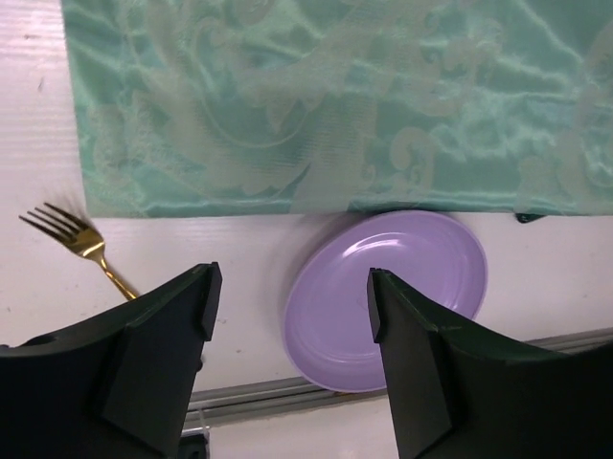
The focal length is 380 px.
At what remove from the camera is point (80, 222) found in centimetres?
25.7

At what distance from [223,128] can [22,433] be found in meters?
0.216

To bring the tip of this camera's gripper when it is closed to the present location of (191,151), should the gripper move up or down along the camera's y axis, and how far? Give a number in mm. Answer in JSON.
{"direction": "up", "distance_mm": 71}

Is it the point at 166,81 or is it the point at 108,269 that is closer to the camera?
the point at 166,81

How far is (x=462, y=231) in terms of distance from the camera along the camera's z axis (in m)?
0.322

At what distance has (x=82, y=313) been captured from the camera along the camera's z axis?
289 mm

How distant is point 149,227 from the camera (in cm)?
27.1

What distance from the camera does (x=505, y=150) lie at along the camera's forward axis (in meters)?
0.307

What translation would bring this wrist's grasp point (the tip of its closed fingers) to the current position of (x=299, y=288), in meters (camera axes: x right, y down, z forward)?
(0.000, 0.030, 0.166)

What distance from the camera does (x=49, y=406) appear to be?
59mm

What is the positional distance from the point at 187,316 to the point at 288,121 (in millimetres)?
173

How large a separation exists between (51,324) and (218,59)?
0.768ft

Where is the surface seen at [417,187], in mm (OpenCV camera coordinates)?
(88, -36, 299)

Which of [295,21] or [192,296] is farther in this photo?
[295,21]

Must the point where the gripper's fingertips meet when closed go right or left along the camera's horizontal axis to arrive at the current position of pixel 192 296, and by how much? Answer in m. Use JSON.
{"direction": "left", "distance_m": 0.032}

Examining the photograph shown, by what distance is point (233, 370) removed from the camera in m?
0.356

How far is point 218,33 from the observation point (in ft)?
0.738

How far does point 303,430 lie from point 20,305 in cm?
30.0

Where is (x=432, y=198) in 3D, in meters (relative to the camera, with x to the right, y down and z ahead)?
(0.102, -0.028, 0.306)

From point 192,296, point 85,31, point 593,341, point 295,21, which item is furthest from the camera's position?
point 593,341

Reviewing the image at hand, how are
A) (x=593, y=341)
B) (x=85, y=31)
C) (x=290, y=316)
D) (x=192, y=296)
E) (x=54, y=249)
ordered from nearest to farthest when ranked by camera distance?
(x=192, y=296), (x=85, y=31), (x=54, y=249), (x=290, y=316), (x=593, y=341)

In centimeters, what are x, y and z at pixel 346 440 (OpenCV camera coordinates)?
(4.7, 24.7, 44.5)

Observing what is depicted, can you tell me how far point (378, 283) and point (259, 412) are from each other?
312mm

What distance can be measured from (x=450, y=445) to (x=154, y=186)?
0.232 meters

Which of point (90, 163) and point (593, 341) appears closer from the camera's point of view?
point (90, 163)

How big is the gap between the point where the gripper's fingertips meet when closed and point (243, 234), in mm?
151

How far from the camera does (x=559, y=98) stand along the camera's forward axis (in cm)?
30.0
